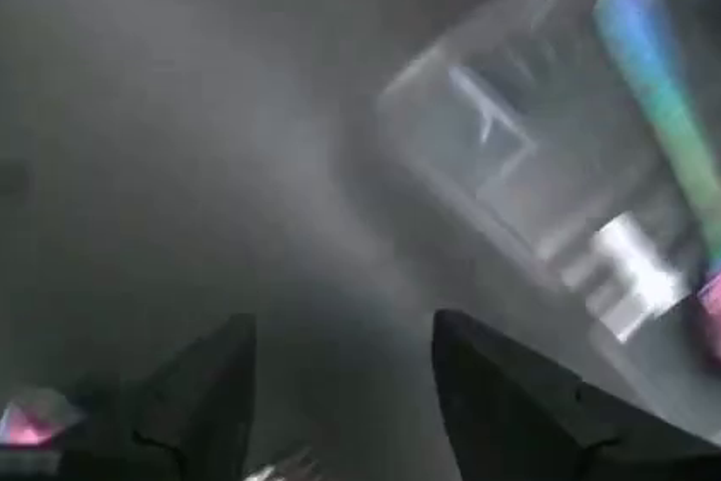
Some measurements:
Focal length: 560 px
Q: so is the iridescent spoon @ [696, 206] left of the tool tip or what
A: No
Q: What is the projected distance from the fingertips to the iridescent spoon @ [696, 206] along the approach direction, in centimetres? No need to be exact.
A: That'd be 10 centimetres.
